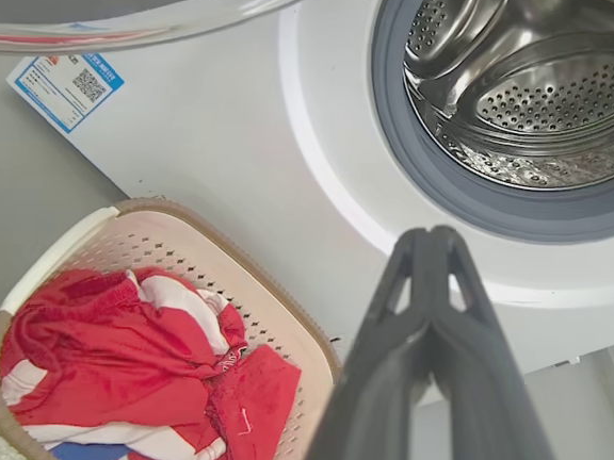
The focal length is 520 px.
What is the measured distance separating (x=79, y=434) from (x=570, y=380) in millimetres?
1301

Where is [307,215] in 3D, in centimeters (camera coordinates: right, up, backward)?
(0.1, 1.5, -57.0)

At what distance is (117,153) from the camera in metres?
0.61

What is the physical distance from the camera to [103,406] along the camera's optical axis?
1.558ft

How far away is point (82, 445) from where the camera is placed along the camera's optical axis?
46.8cm

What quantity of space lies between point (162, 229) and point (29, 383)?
160 millimetres

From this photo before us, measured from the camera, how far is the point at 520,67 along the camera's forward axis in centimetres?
76.6

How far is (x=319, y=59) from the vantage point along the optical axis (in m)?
0.48

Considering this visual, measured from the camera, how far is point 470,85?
82.4 cm

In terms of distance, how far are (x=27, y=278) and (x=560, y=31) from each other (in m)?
0.71

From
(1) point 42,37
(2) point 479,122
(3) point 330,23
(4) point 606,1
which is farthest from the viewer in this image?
(2) point 479,122

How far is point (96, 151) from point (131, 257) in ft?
0.43

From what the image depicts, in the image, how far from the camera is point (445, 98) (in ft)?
2.77

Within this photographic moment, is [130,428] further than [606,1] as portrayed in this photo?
No

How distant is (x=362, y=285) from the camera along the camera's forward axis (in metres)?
0.60

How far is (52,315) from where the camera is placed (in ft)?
1.67

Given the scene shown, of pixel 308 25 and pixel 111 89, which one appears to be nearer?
pixel 308 25

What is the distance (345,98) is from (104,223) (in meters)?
0.23

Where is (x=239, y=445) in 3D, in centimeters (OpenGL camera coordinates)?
(-6.2, -20.6, -54.1)

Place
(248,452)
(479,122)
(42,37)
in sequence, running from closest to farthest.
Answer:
(42,37) → (248,452) → (479,122)

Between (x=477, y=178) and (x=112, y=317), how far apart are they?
364 mm

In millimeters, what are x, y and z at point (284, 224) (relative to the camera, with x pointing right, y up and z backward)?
(-23, 7, -589)

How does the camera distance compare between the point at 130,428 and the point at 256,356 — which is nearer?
the point at 130,428
